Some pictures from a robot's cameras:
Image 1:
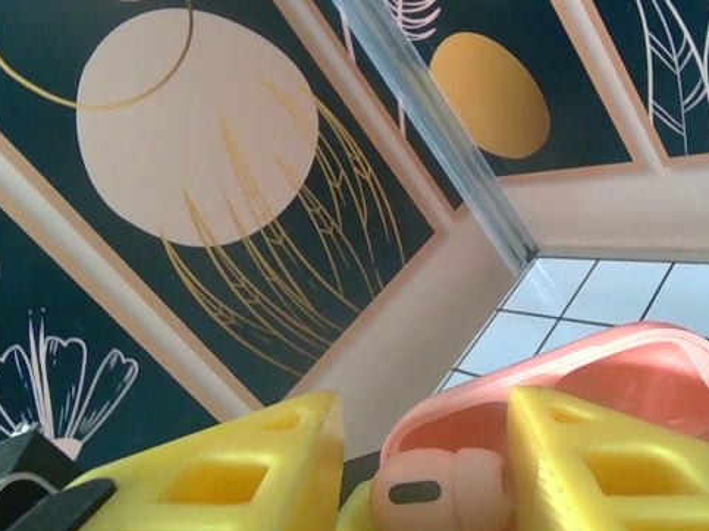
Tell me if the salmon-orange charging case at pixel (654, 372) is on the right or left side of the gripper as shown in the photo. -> Right.
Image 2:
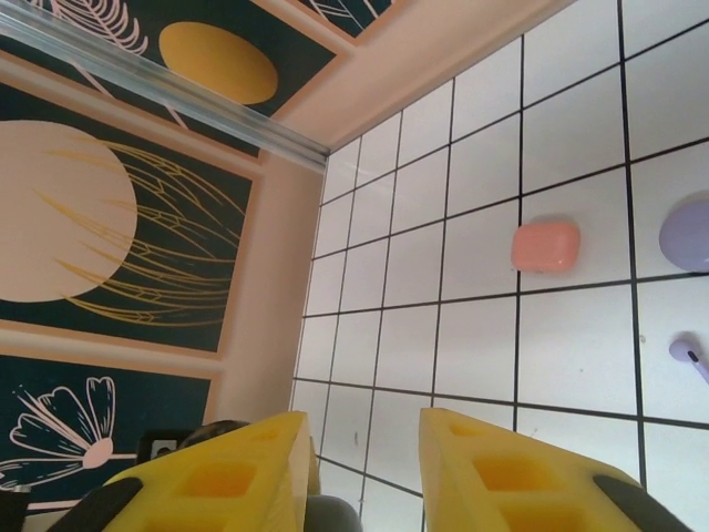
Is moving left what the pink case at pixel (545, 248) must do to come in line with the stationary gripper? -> Yes.
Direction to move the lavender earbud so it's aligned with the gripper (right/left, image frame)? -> Left.
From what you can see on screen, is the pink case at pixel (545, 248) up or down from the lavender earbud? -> Up.
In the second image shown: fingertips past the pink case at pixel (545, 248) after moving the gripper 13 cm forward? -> No.
